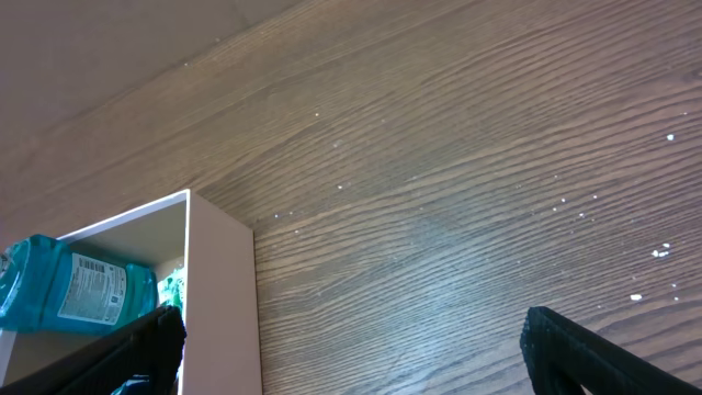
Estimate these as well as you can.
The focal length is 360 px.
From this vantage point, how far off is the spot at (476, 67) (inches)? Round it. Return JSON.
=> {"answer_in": 15}
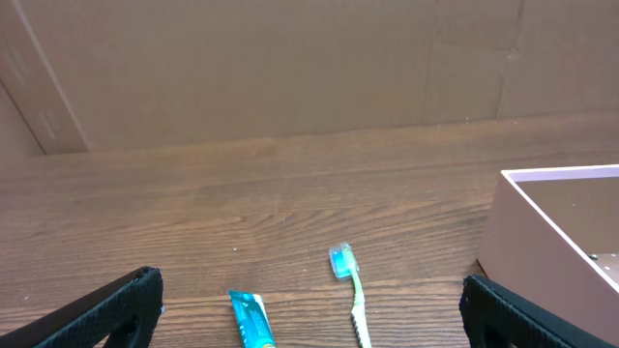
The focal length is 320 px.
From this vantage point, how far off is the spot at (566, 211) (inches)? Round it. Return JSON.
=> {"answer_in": 11}
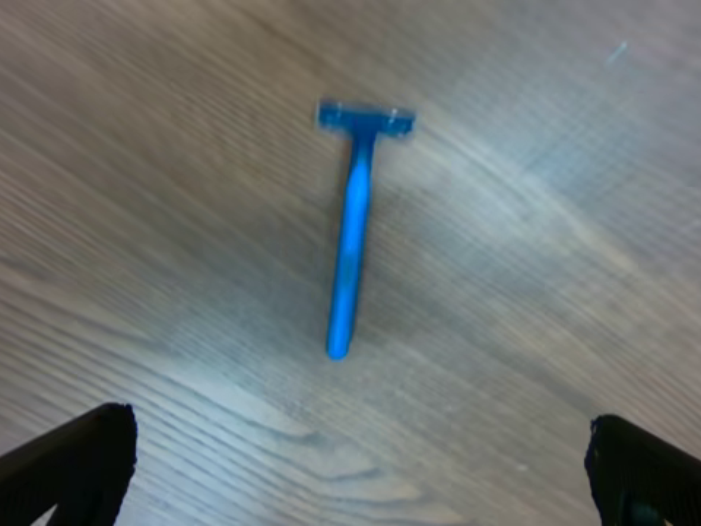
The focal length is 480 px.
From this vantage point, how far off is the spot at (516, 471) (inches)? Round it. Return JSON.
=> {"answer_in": 10}
